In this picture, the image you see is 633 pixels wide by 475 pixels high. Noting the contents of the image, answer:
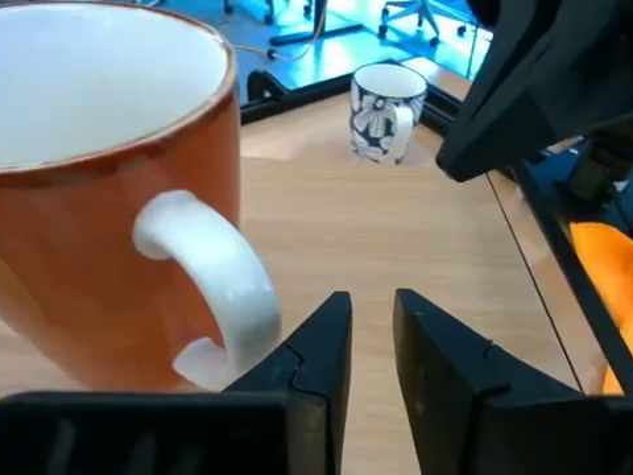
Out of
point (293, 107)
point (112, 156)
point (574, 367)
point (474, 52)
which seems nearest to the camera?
point (112, 156)

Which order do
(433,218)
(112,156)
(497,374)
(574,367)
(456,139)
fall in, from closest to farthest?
(497,374) → (112,156) → (456,139) → (574,367) → (433,218)

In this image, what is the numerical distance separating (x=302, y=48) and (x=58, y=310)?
303.5cm

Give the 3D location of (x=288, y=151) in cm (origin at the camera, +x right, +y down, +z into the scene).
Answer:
(-3.5, -10.8, 53.8)

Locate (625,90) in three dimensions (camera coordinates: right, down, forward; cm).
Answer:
(9.7, -4.6, 13.0)

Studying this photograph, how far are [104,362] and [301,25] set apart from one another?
335.4 cm

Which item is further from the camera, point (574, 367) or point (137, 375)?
point (574, 367)

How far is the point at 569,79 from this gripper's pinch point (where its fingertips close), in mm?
96

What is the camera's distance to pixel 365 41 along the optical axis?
302.0cm

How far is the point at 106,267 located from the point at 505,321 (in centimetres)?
17.7

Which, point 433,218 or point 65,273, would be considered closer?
point 65,273

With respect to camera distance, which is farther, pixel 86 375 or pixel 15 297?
pixel 86 375

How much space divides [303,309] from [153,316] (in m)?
0.086

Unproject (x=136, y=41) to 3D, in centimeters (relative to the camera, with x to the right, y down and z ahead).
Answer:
(-5.3, -5.8, 12.8)

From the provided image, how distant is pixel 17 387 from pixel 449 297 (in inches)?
7.56

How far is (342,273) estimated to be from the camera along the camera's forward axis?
21.9cm

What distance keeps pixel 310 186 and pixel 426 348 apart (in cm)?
20.0

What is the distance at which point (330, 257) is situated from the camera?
225mm

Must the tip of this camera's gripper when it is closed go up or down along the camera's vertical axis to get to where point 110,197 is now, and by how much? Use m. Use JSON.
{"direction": "up", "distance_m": 0.029}

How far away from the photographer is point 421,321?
8.4cm

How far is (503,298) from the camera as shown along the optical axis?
213mm

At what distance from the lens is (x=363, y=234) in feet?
0.788

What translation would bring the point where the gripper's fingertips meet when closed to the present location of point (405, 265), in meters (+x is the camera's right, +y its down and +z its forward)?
(0.034, -0.005, 0.116)

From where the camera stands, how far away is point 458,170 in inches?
5.80

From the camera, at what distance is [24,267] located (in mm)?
101

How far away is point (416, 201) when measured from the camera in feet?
0.866

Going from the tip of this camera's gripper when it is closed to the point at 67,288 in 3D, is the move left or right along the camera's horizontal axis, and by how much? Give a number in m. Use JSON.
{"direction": "left", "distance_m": 0.076}
